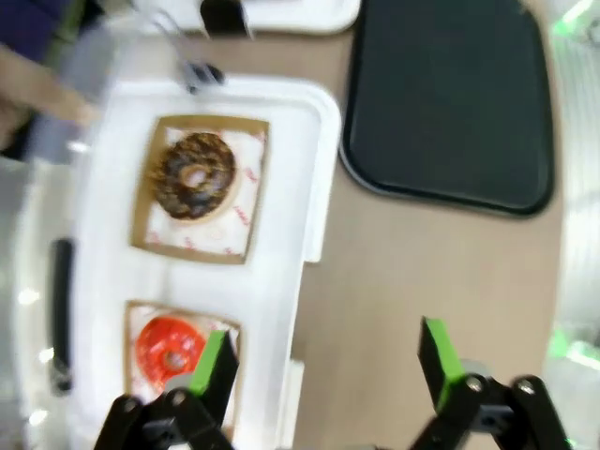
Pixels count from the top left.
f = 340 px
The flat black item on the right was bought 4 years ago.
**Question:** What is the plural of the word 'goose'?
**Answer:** Geese

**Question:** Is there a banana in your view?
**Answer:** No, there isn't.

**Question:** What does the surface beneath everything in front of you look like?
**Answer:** It is a plain, light brown tabletop.

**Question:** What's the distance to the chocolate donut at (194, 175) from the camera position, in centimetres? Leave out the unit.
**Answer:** 32.6

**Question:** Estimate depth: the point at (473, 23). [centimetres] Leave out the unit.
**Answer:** 35.1

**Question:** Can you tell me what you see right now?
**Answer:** I see a chocolate donut and a red-frosted donut in small cardboard boxes on a white tray, with an empty black tray to the right and my gripper's green-tipped fingers at the bottom.

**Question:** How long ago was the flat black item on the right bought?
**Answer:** 4 years ago

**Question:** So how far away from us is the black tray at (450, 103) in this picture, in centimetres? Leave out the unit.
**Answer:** 34.5

